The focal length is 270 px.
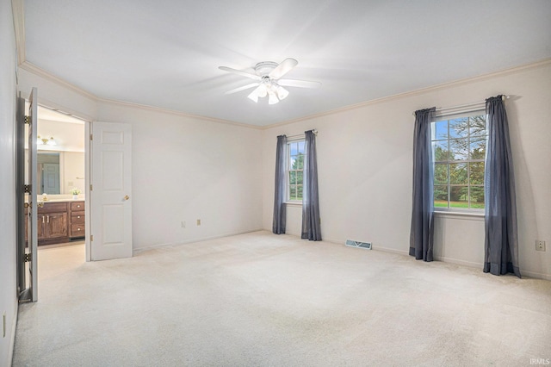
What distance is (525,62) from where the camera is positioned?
325cm

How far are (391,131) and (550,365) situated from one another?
3441 millimetres

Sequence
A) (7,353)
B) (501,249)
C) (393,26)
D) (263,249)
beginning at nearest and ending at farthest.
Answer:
1. (7,353)
2. (393,26)
3. (501,249)
4. (263,249)

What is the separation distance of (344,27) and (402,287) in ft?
8.99

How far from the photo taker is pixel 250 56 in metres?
2.98

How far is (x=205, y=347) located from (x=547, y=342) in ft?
8.24

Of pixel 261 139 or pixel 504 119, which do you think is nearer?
pixel 504 119

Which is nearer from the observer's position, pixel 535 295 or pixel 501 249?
pixel 535 295

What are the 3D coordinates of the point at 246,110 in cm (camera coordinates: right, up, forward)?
(-55, 139, 523)

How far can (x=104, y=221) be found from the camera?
432cm

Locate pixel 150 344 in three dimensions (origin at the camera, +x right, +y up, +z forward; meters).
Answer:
(-0.92, -1.18, 2.02)

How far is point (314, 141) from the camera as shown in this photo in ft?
18.4

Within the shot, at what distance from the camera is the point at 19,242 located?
111 inches

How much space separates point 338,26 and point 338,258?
123 inches

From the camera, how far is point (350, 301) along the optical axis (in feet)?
8.86

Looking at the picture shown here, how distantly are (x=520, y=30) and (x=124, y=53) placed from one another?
3896 mm

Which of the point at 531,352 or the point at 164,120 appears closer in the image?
the point at 531,352

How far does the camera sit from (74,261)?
4.21 meters

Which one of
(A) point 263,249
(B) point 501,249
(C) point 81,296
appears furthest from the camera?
(A) point 263,249

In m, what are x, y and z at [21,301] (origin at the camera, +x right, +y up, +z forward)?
(-2.50, -1.17, 2.71)

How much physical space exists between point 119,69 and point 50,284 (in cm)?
267

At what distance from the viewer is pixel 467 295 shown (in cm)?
284

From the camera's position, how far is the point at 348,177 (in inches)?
201
